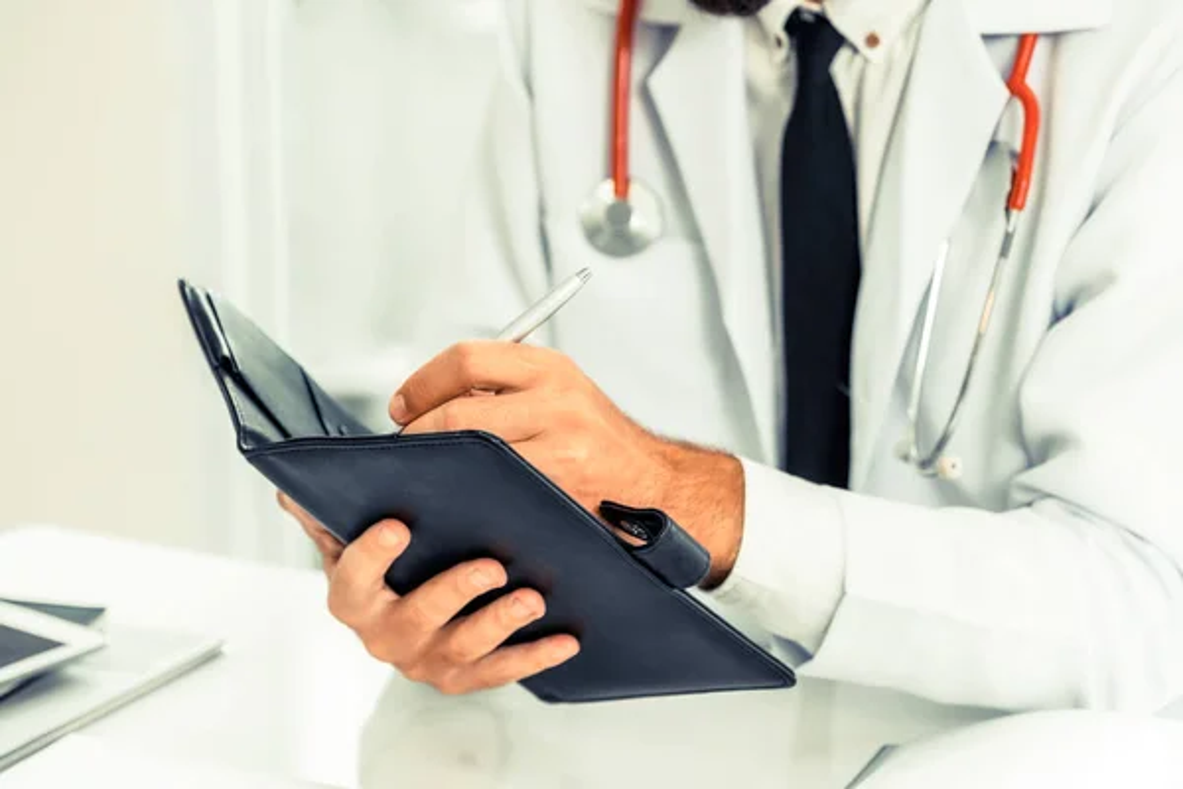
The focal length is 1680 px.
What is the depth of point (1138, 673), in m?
0.826
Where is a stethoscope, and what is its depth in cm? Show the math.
Location: (1014, 215)
Endpoints: (923, 472), (1038, 38)
Apparent size = √((1038 − 923)² + (472 − 38)²) = 449 px
Actual size ≈ 25.9 cm
Distance from the camera = focal length × actual size / apparent size = 1680 × 25.9 / 449 = 96.9 cm
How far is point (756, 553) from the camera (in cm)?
81.2
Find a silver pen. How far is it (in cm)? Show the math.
Location: (539, 312)
Endpoints: (395, 430), (590, 269)
Apparent size = √((590 − 395)² + (430 − 269)²) = 253 px
Actual size ≈ 12.3 cm
Distance from the camera = focal length × actual size / apparent size = 1680 × 12.3 / 253 = 81.7 cm
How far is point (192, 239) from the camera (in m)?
1.311
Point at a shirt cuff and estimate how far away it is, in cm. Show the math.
Location: (787, 557)
Endpoints: (781, 472), (795, 642)
Apparent size = √((795 − 781)² + (642 − 472)²) = 171 px
Actual size ≈ 8.3 cm
Distance from the camera = focal length × actual size / apparent size = 1680 × 8.3 / 171 = 81.5 cm
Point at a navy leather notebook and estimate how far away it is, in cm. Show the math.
Location: (484, 519)
Endpoints: (182, 294), (791, 685)
Apparent size = √((791 − 182)² + (685 − 294)²) = 724 px
Actual size ≈ 30.7 cm
Distance from the camera = focal length × actual size / apparent size = 1680 × 30.7 / 724 = 71.2 cm
